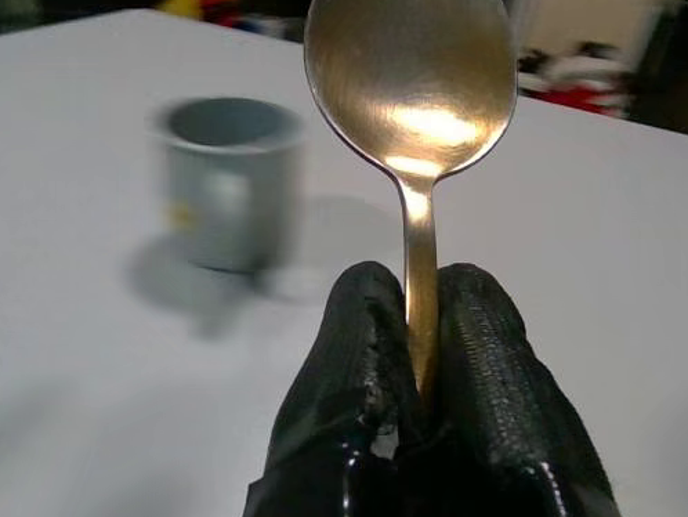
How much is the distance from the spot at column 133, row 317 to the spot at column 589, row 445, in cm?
28.1 centimetres
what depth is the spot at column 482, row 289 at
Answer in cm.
8.6 centimetres
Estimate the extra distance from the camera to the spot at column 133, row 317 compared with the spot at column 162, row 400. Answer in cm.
4.4 centimetres
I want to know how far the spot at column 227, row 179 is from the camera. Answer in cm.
28.2 centimetres
